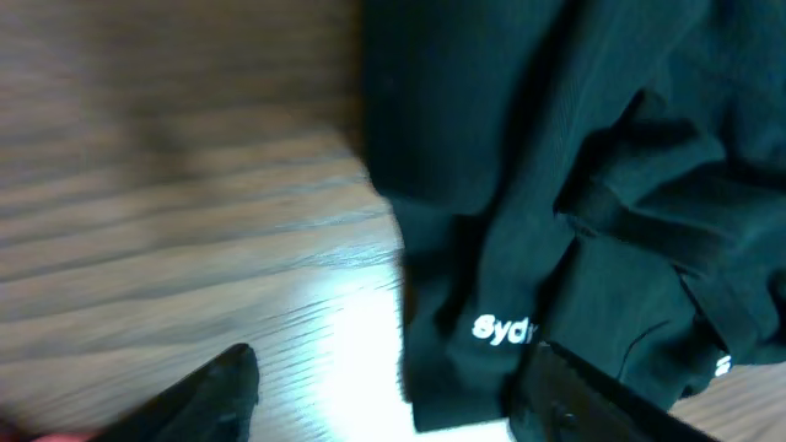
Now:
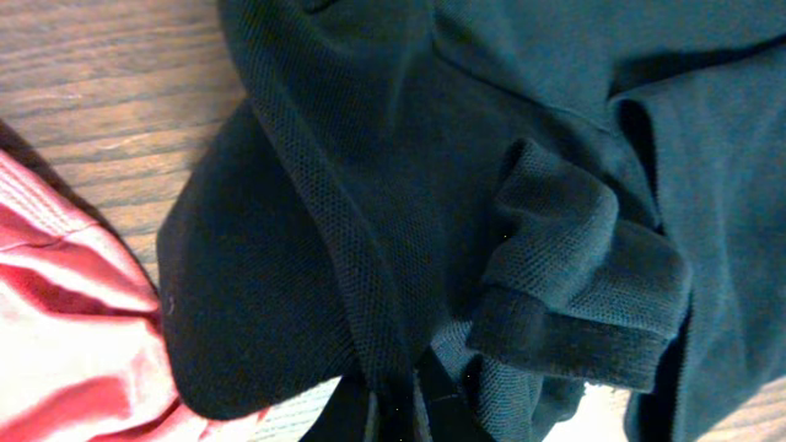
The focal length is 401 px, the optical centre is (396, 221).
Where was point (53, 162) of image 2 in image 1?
out of view
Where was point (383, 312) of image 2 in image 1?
moved
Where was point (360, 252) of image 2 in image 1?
moved
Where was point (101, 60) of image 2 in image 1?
out of view
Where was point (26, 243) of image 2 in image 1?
out of view
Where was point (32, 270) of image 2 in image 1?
out of view
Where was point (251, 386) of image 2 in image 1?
moved
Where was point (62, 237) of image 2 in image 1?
out of view
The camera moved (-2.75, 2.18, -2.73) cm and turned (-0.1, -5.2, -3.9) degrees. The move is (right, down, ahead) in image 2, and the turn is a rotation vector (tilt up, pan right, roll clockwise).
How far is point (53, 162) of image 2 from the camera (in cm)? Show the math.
In image 1: out of view, so can't triangulate
Estimated depth ≈ 15.8 cm
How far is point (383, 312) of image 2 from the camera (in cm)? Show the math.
In image 1: it moved, so can't triangulate
Estimated depth ≈ 8.2 cm
